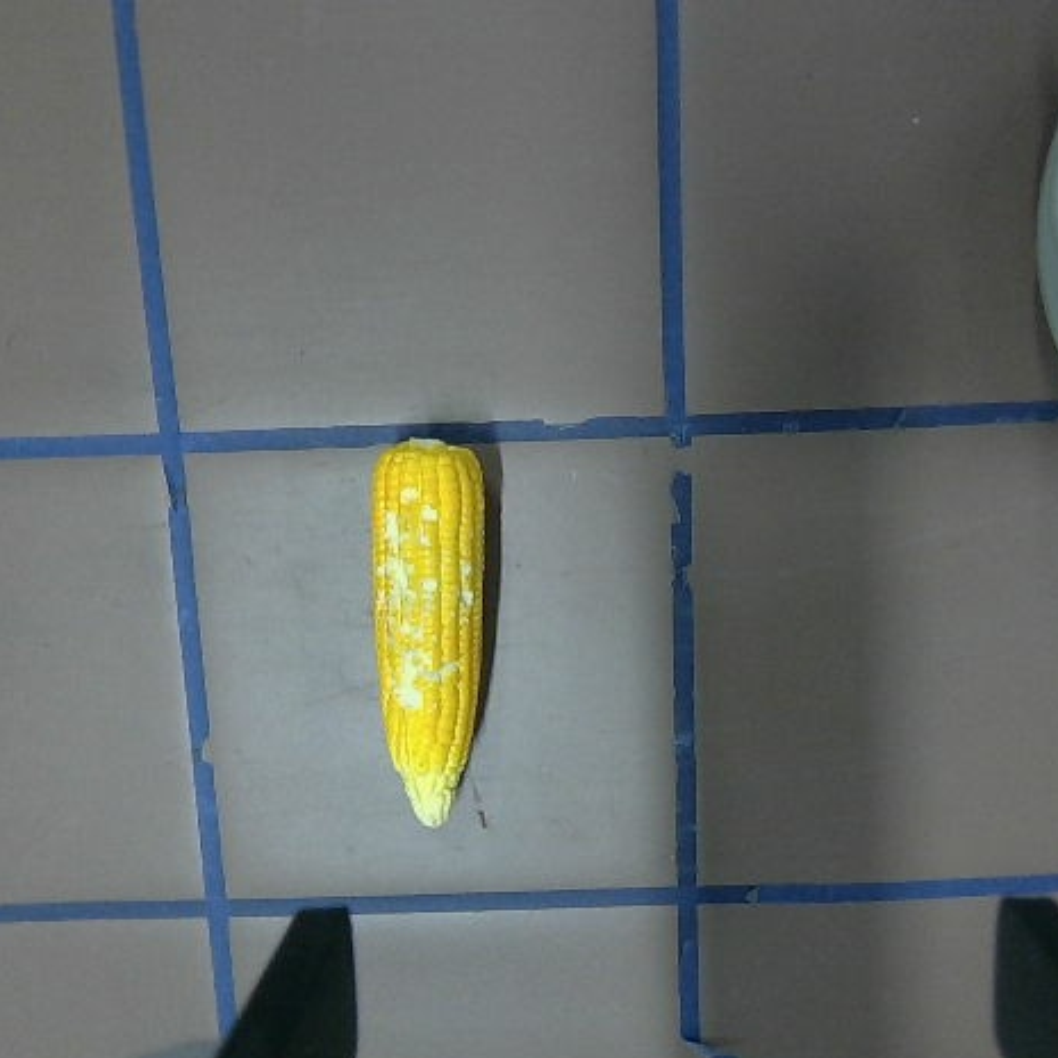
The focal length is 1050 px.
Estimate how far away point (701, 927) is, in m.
0.54
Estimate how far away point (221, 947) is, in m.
0.54
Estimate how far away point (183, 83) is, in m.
0.47
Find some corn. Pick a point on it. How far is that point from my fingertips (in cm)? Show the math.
Where the fingertips would meet: pixel (665, 928), depth: about 16.0 cm
Corn: pixel (424, 483), depth: about 45.1 cm
Forward = object depth - fingertip depth = 45.1 - 16.0 = 29.1 cm
Right of the fingertips: about -8.1 cm
Down from the fingertips: about -8.6 cm
Total distance = sqrt(forward^2 + right^2 + down^2) = sqrt(29.1^2 + (-8.1)^2 + (-8.6)^2) = 31.4 cm
